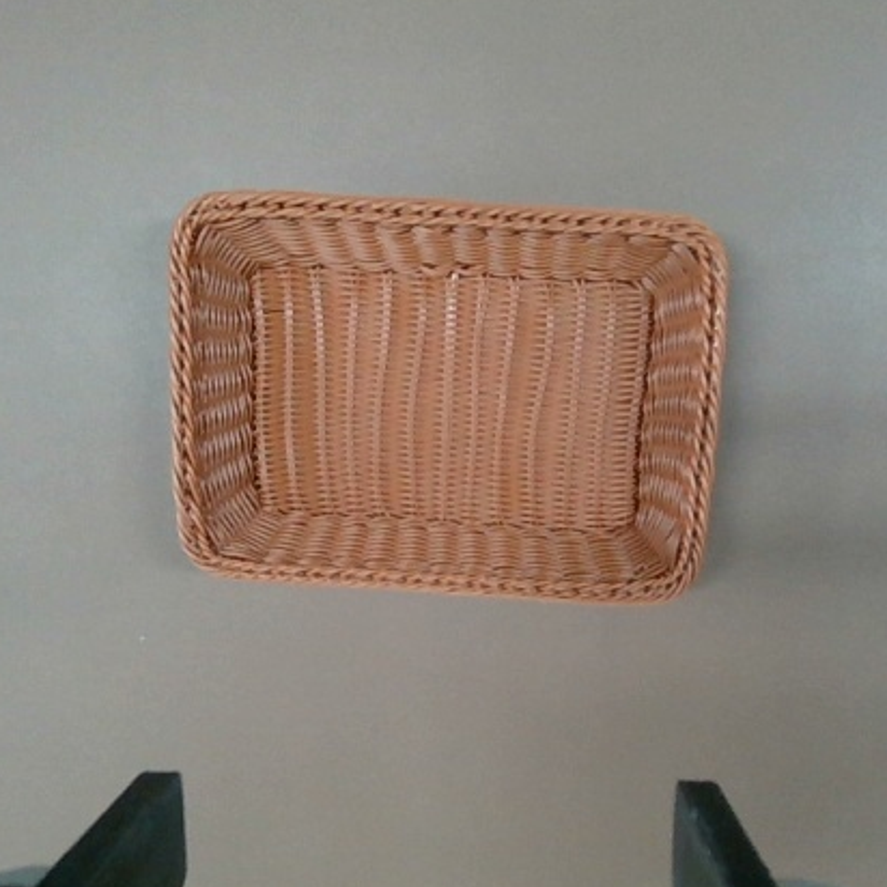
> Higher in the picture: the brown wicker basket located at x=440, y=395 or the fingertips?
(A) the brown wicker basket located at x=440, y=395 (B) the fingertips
(A)
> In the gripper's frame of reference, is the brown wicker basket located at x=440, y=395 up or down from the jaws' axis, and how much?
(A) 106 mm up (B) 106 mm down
(A)
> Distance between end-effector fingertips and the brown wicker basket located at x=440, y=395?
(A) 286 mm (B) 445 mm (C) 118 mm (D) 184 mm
(B)
